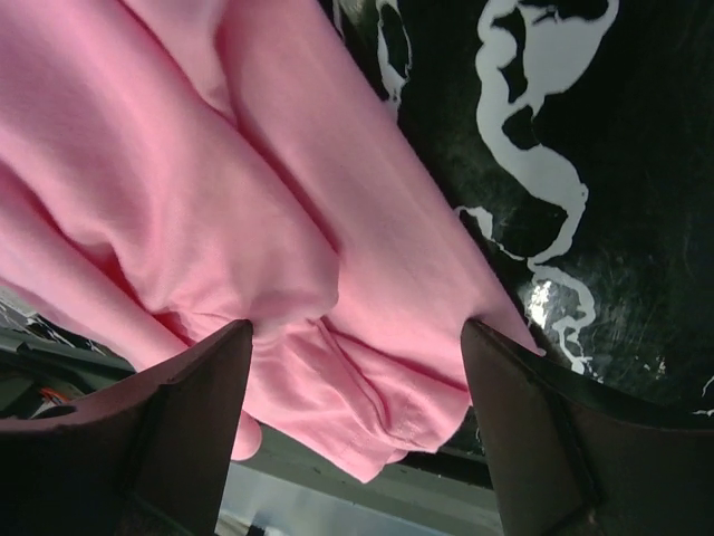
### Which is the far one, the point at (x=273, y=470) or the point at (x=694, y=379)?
the point at (x=273, y=470)

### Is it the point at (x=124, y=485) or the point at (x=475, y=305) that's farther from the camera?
the point at (x=475, y=305)

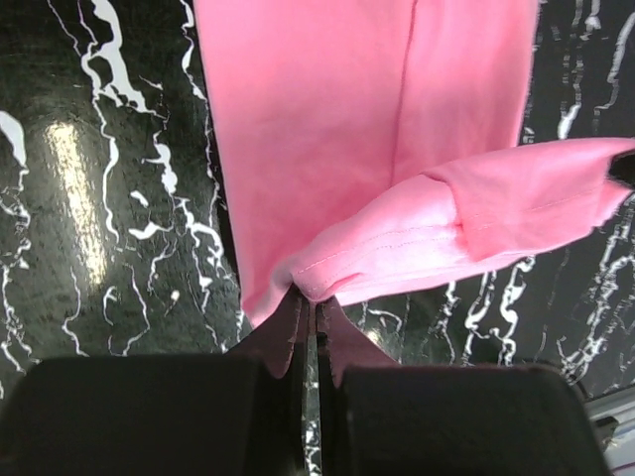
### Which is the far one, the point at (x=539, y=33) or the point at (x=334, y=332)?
the point at (x=539, y=33)

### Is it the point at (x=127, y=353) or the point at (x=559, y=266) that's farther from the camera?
the point at (x=559, y=266)

